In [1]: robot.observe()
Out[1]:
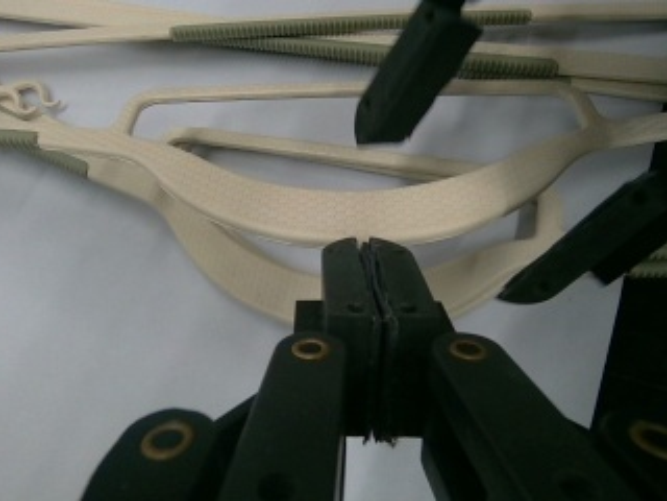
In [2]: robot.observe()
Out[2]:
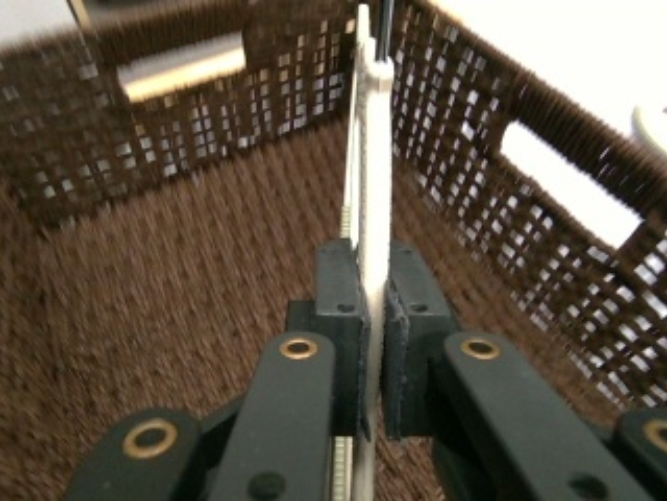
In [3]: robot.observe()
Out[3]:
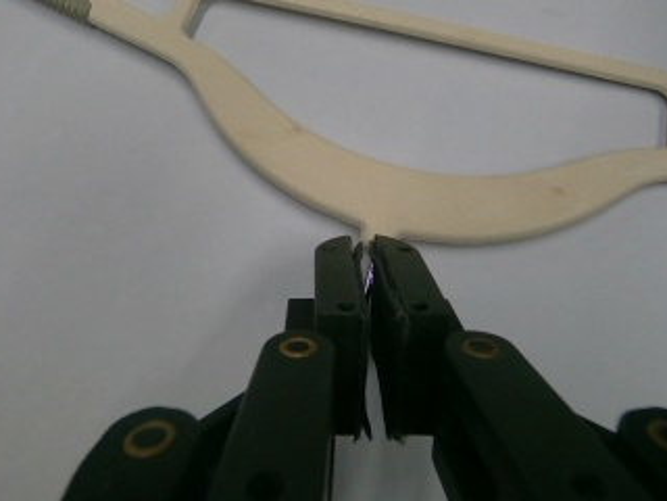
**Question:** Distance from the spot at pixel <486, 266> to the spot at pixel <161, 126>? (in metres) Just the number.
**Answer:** 0.096

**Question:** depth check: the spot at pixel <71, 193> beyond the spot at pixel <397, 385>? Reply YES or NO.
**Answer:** YES

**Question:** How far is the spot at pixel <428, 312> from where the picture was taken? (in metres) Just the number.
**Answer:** 0.073

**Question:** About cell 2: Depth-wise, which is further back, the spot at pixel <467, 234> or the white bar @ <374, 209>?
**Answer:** spot at pixel <467, 234>

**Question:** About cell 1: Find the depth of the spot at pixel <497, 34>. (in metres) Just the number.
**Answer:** 0.194

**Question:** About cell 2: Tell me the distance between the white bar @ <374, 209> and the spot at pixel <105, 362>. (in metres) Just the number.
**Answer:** 0.212

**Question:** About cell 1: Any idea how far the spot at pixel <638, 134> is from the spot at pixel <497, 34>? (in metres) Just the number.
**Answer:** 0.072

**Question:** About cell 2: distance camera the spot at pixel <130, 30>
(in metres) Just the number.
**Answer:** 0.239

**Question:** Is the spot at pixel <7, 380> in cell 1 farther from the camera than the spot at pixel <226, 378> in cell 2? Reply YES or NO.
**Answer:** NO

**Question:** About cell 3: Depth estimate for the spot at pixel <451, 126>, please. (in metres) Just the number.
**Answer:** 0.130

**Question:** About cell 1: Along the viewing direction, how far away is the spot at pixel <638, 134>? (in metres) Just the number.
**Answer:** 0.158

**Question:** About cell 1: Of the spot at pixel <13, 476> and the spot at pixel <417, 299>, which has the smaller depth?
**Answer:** spot at pixel <417, 299>

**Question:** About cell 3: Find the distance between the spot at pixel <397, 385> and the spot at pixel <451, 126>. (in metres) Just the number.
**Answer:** 0.083

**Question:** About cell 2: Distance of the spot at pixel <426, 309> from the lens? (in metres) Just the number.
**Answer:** 0.082

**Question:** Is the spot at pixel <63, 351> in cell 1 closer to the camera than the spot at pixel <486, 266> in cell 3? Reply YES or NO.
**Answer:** NO

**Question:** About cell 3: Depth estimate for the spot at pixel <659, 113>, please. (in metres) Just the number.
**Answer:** 0.134

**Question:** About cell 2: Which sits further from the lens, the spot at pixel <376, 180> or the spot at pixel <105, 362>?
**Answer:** spot at pixel <105, 362>

